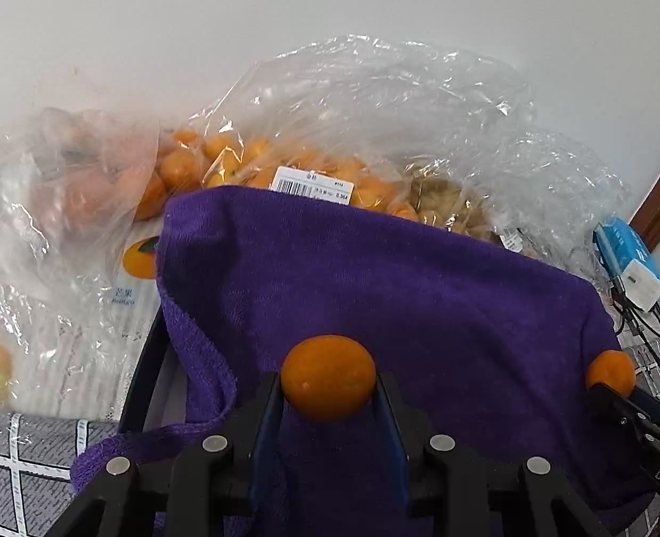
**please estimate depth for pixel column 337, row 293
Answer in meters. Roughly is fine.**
It's 0.20 meters away.

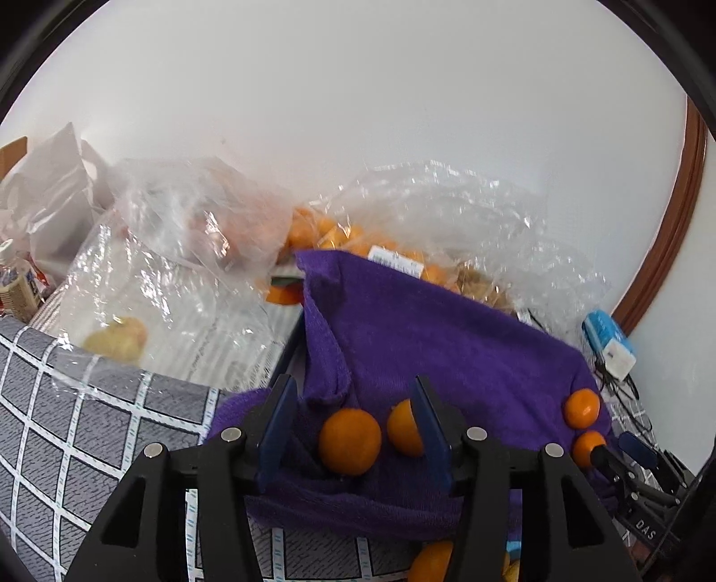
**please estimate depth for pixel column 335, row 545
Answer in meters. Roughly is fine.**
It's 0.10 meters away.

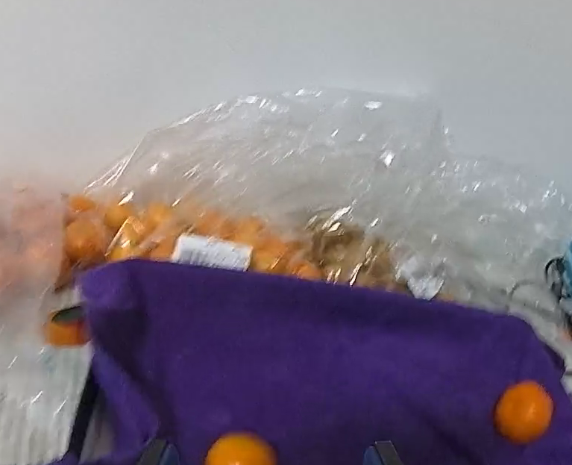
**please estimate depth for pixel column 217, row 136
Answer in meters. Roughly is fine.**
It's 0.35 meters away.

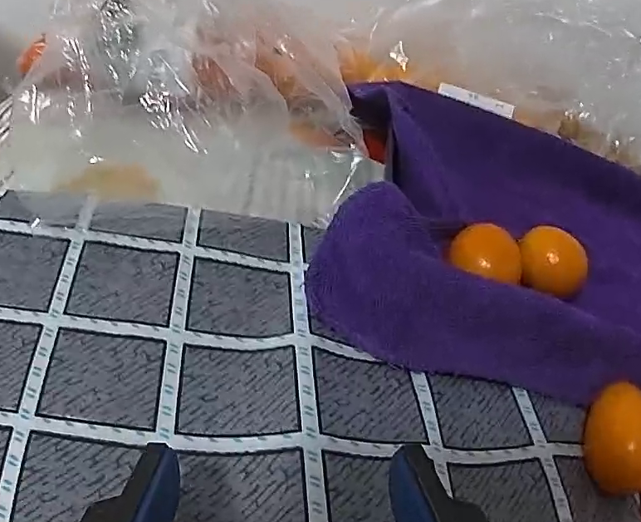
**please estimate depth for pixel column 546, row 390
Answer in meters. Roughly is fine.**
It's 0.18 meters away.

